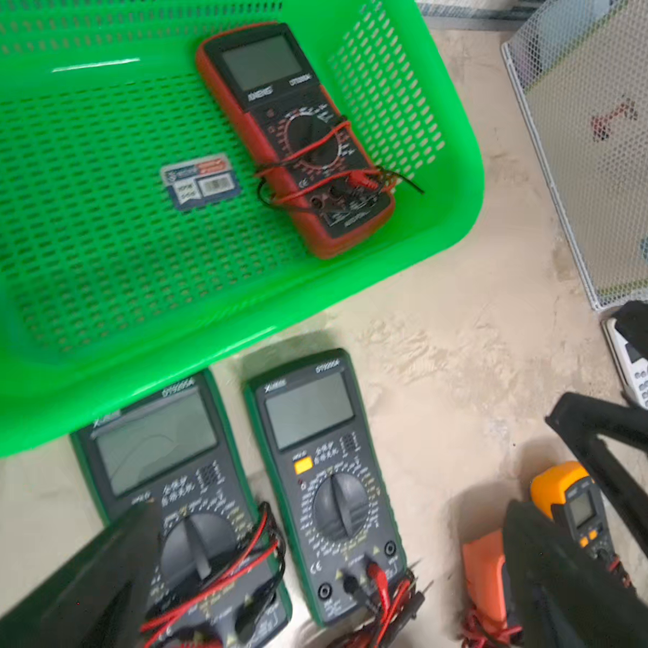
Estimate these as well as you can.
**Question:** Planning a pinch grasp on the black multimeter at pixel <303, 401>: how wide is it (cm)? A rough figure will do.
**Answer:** 8 cm

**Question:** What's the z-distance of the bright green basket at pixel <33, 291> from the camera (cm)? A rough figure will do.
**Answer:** 23 cm

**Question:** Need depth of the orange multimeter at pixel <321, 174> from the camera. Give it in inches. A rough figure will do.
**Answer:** 11 in

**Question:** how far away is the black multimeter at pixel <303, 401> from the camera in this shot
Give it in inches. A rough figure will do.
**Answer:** 10 in

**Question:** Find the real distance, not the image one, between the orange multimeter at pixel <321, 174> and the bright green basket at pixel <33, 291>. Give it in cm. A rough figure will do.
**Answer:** 21 cm

